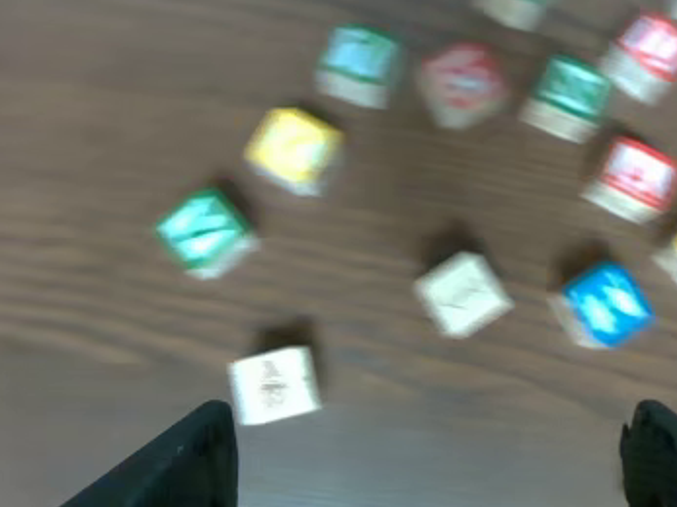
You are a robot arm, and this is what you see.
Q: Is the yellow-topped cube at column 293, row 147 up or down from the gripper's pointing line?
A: Move down.
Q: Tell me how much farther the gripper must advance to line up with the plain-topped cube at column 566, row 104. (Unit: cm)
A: 25 centimetres from the fingertips.
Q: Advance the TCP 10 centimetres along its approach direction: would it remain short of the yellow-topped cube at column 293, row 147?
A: yes
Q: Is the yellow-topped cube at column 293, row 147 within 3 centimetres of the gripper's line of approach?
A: no
